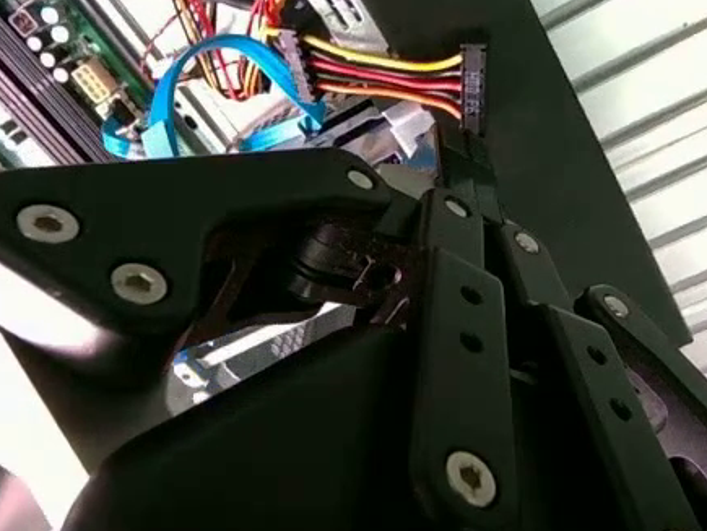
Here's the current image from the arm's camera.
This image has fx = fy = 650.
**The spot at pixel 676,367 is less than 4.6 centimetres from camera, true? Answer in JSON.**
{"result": false}

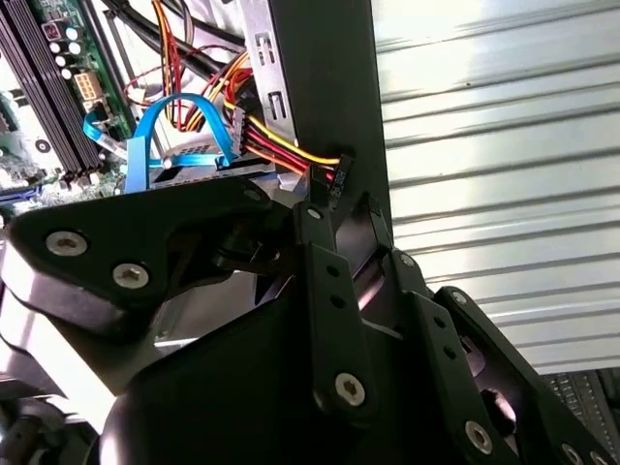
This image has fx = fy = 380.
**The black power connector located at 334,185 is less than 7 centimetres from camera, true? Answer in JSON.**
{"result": false}

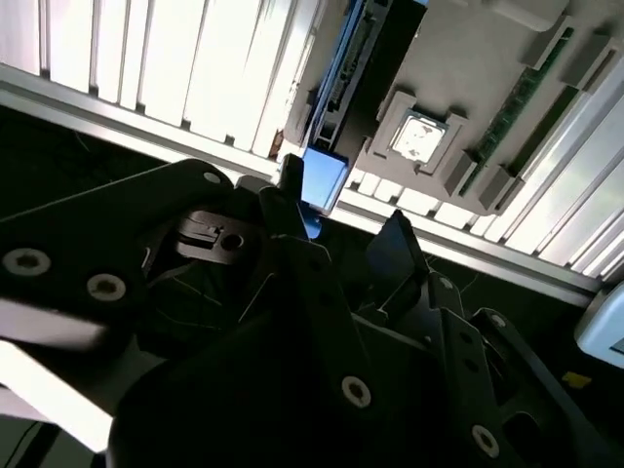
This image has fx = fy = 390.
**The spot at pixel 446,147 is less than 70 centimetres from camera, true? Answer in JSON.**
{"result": true}

